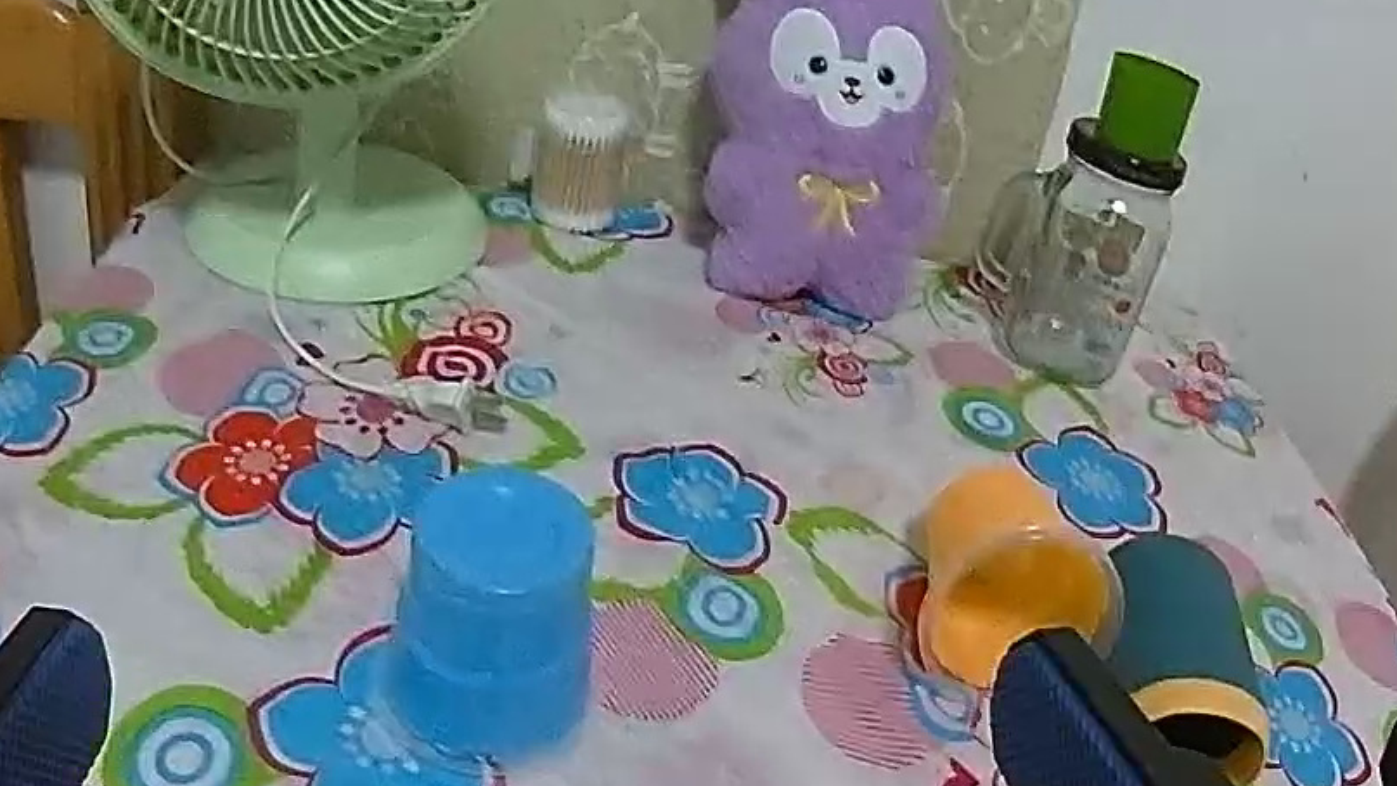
In the photo, the blue cup seen at (490, 648) appears, relative to the green lid, more to the left.
Along the image's vertical axis, the orange cup seen at (1048, 570) is displaced from the green lid in this direction: down.
Carrying the blue cup seen at (490, 648) to the orange cup seen at (1048, 570) means a horizontal move to the right in the frame.
depth from camera, the blue cup seen at (490, 648) vs the green lid: closer
Along the image's vertical axis, the green lid is displaced from the blue cup seen at (490, 648) in this direction: up.
